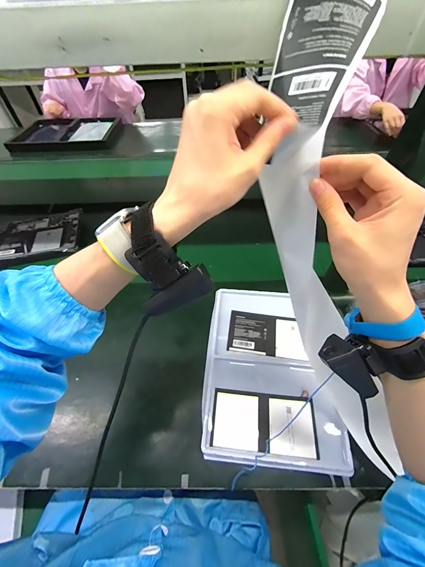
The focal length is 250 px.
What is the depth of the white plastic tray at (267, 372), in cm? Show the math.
Endpoints: (277, 292), (277, 468)
Real span ≈ 33.6 cm
Span in pixels = 468 - 292 = 176 px
Depth = focal length · real span / span in pixels = 250 · 33.6 / 176 = 47.7 cm
